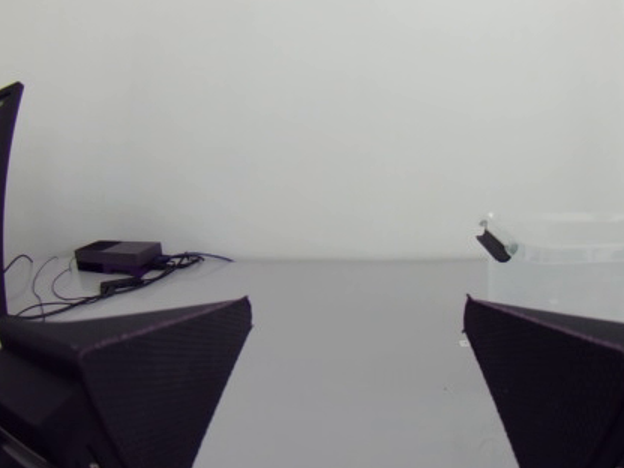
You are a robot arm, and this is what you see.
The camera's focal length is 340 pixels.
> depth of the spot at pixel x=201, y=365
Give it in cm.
7.7
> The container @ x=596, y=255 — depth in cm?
22.2
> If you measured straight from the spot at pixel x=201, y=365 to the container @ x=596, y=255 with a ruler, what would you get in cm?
31.1
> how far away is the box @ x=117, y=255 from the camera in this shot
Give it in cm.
73.3
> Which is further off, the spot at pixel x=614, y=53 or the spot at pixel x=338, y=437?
spot at pixel x=614, y=53
